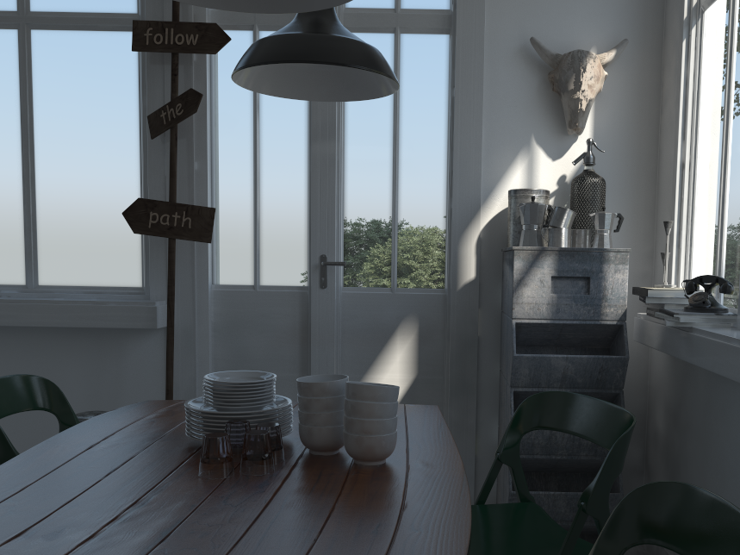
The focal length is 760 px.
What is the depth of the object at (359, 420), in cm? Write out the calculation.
Endpoints: (299, 419), (397, 419)
Real span ≈ 26.4 cm
Apparent span = 397 − 299 = 98 px
Depth = focal length × real span / apparent span = 760 × 26.4 / 98 = 204.7 cm
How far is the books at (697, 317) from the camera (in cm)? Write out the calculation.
Endpoints: (649, 315), (736, 318)
Real span ≈ 34.3 cm
Apparent span = √((736 − 649)² + (318 − 315)²) = 87 px
Depth = focal length × real span / apparent span = 760 × 34.3 / 87 = 299.6 cm
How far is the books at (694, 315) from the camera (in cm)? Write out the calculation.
Endpoints: (655, 311), (735, 317)
Real span ≈ 31.6 cm
Apparent span = √((735 − 655)² + (317 − 311)²) = 80 px
Depth = focal length × real span / apparent span = 760 × 31.6 / 80 = 300.2 cm
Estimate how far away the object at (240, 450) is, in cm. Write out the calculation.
Endpoints: (201, 448), (283, 448)
Real span ≈ 20.7 cm
Apparent span = 283 − 201 = 82 px
Depth = focal length × real span / apparent span = 760 × 20.7 / 82 = 191.9 cm
